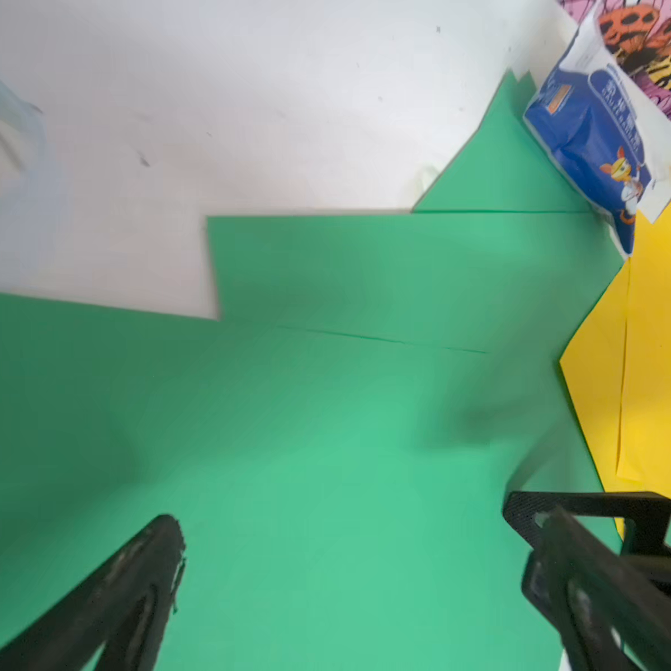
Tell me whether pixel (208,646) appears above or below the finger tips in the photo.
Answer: In the photo, pixel (208,646) is below the finger tips.
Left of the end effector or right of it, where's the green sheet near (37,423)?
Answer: Left for the green sheet near (37,423).
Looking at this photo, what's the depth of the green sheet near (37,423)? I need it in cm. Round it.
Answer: It's roughly 10 cm from the lens.
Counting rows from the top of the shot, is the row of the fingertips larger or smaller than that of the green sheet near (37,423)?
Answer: The row number is larger for the fingertips.
